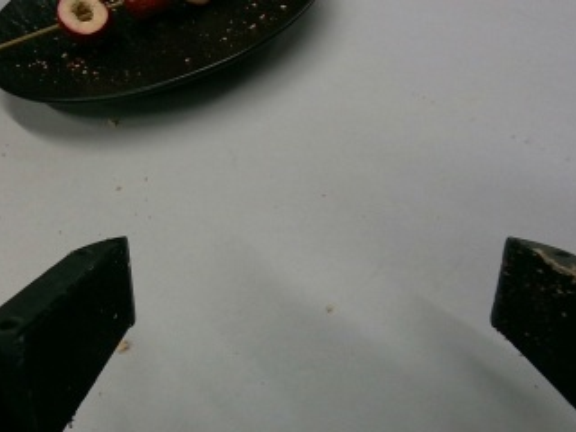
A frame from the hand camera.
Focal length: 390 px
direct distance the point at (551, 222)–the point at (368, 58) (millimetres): 117
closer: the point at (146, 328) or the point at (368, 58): point at (146, 328)
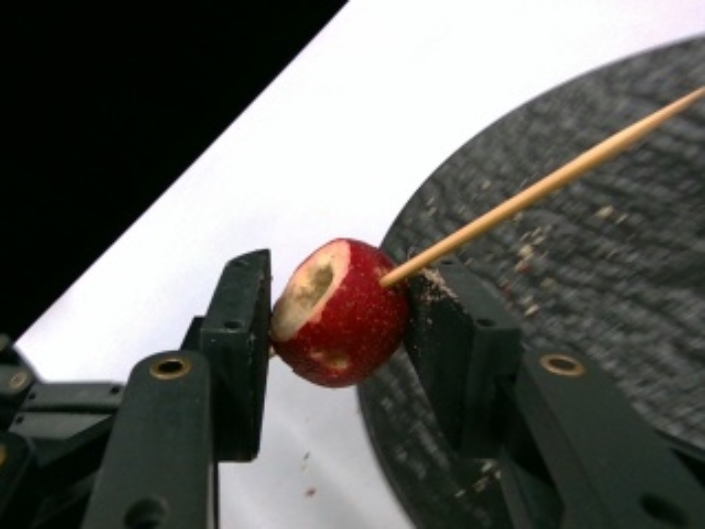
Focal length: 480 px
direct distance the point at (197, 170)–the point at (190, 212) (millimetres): 67
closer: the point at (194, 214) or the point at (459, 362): point at (459, 362)
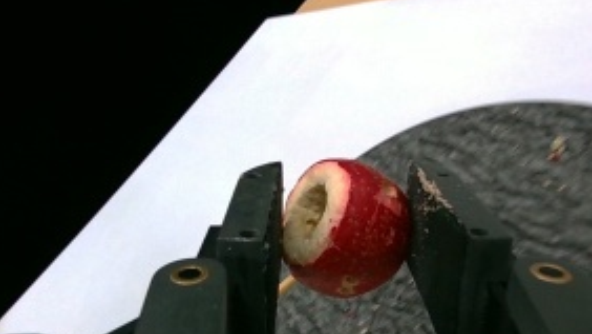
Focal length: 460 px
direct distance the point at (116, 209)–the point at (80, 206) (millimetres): 435
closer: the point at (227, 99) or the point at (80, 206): point at (227, 99)
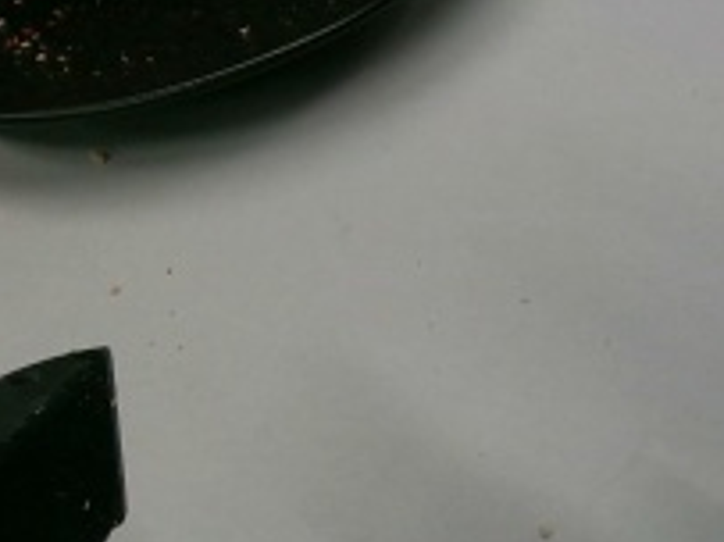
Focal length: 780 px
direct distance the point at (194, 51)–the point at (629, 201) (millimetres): 112
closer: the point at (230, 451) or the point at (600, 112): point at (230, 451)
